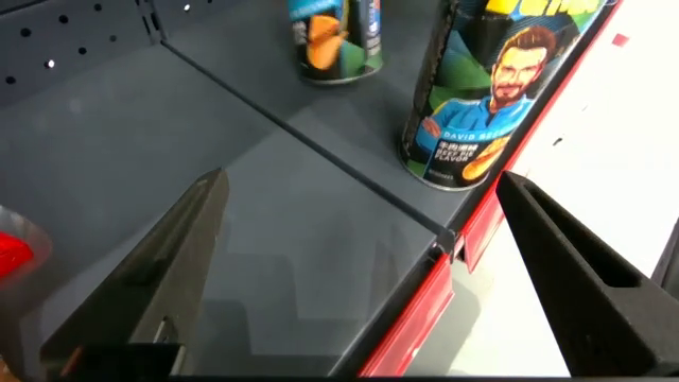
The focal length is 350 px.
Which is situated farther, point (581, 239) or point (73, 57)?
point (73, 57)

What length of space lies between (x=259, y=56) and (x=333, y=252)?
0.652ft

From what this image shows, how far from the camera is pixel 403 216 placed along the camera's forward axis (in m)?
0.222

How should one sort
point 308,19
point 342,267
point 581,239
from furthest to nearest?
point 308,19
point 342,267
point 581,239

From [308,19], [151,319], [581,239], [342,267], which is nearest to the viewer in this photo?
[151,319]

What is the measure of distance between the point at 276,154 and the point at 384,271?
0.358 ft

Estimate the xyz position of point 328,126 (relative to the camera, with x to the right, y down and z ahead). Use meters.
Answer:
(-0.006, -0.054, 0.265)

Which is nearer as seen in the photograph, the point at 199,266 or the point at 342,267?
the point at 199,266

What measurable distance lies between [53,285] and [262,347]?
0.112 m

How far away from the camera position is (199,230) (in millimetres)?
99

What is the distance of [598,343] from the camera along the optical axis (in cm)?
8.0

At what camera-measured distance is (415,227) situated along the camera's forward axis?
0.218 meters

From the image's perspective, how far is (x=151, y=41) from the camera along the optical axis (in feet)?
1.010

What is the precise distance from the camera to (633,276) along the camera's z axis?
83mm

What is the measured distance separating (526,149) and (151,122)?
0.931 ft

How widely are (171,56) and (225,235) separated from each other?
7.39 inches

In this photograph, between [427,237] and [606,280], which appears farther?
[427,237]

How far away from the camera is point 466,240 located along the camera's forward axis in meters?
0.224

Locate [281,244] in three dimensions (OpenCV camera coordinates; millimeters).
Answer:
(-32, 26, 204)

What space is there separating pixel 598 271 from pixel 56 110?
0.323 metres

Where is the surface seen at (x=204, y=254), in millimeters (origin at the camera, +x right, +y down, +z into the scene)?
(-38, 16, 103)

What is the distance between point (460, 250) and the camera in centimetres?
22.9

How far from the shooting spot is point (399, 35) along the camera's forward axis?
34.8 cm
